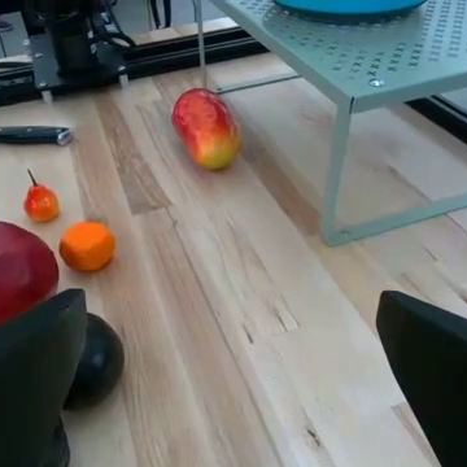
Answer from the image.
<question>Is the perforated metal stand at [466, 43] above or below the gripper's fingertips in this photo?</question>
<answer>above</answer>
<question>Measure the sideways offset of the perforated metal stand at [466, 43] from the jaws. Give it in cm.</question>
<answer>right 18.4 centimeters</answer>
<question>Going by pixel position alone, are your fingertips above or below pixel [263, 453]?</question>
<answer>above</answer>
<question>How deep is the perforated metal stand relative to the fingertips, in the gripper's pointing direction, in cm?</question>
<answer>around 23.5 centimeters</answer>
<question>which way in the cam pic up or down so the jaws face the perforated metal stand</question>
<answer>up</answer>
